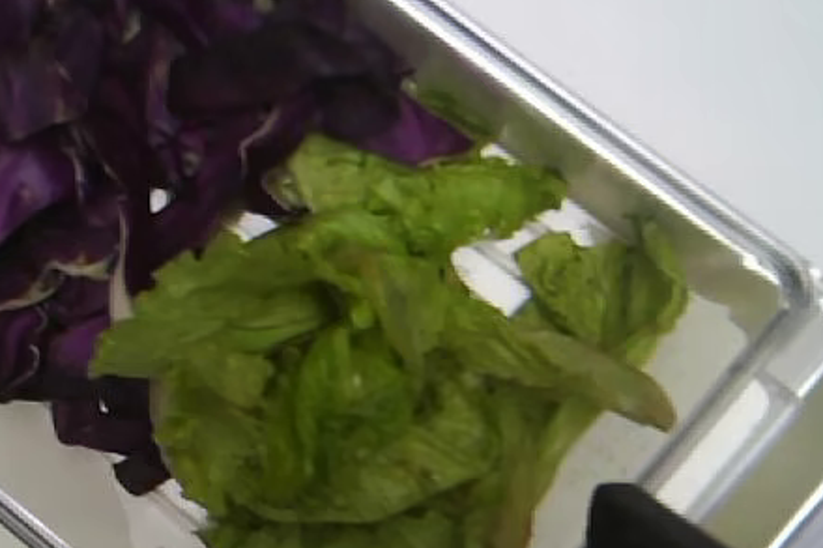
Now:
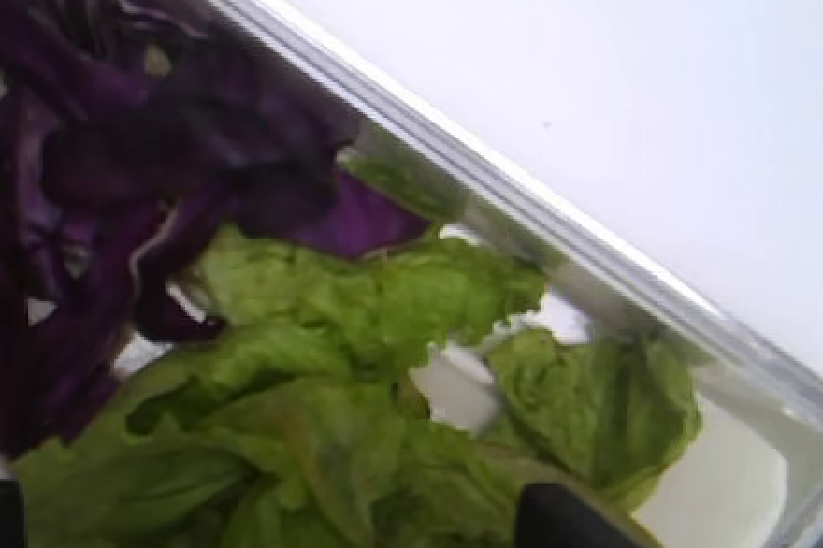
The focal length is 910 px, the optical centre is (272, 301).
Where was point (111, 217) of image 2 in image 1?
[221, 124]
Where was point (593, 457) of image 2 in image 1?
[601, 333]
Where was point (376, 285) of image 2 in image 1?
[430, 184]
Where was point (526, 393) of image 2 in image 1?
[548, 282]
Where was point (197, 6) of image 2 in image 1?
out of view
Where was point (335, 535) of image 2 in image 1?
[392, 364]
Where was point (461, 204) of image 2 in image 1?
[501, 116]
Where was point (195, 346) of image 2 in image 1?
[283, 224]
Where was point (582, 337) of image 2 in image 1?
[595, 241]
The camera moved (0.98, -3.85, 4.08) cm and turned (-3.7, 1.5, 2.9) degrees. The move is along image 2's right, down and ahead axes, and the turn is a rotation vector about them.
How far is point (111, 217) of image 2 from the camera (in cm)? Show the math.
Match in image 1: (221, 124)
Lens distortion: small
With the camera's turn undone = (221, 124) rotated by (3.7, -1.5, -2.9) degrees = (186, 65)
Shift in y = 65 − 217 = -152 px
Pixels from centre = 65 − 301 = -236 px
Depth = (focal length × move down − pixels from centre × move ahead) ÷ shift = (910 × (-3.85) − (-236) × 4.08) ÷ (-152) = (-3503.5 − (-962.88)) ÷ (-152) = -2540.62 ÷ (-152) = 16.7 cm
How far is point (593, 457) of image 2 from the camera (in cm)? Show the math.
Match in image 1: (601, 333)
Lens distortion: small
With the camera's turn undone = (601, 333) rotated by (3.7, -1.5, -2.9) degrees = (574, 258)
Shift in y = 258 − 457 = -199 px
Pixels from centre = 258 − 301 = -43 px
Depth = (focal length × move down − pixels from centre × move ahead) ÷ shift = (910 × (-3.85) − (-43) × 4.08) ÷ (-199) = (-3503.5 − (-175.44)) ÷ (-199) = -3328.06 ÷ (-199) = 16.7 cm
